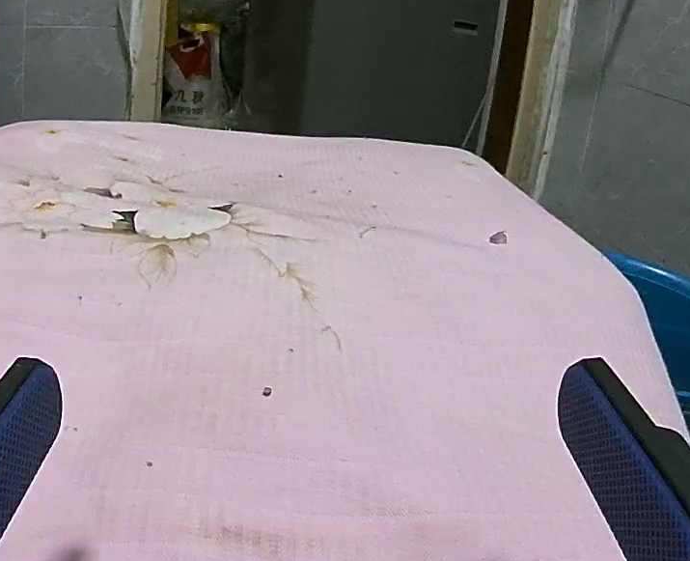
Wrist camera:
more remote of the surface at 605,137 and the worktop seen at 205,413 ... The surface at 605,137
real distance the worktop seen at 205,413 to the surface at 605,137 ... 104.8 cm
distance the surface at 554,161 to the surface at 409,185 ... 78.9 cm
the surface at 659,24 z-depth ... 85.2 cm
